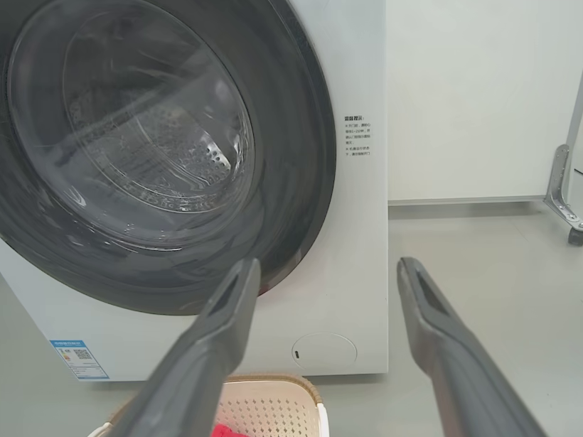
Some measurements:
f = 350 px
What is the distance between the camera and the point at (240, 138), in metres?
It's 0.475 metres away.
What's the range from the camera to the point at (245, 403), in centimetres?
About 51.3 centimetres.
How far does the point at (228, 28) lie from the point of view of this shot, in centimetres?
The depth is 38.5 centimetres.
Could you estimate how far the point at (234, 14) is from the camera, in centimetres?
Looks like 37.7 centimetres.
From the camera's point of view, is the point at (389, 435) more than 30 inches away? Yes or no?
no
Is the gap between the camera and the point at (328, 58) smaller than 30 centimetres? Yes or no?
no
